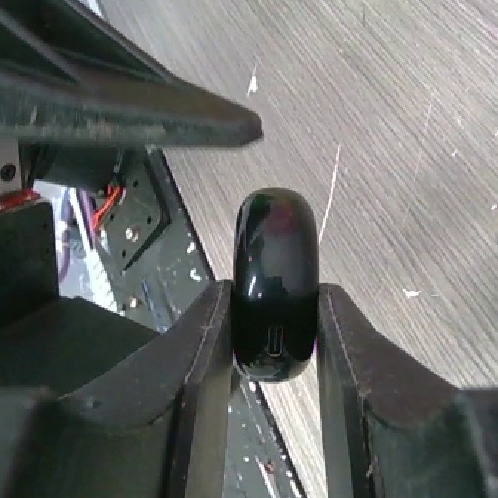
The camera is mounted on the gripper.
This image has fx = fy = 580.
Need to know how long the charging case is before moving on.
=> Approx. 45 millimetres.
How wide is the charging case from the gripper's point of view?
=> Approx. 19 millimetres.
